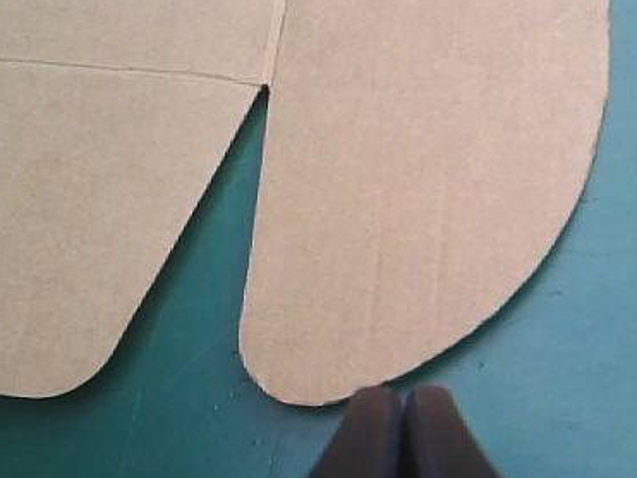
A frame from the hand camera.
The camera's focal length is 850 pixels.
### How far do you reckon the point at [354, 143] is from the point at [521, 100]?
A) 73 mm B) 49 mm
B

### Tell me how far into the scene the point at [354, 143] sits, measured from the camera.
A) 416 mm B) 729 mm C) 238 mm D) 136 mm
C

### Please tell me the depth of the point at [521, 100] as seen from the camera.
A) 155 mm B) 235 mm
B

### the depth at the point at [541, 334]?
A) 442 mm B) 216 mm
B

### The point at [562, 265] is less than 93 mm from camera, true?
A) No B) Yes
A

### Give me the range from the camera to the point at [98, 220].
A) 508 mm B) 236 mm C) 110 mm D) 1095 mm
B

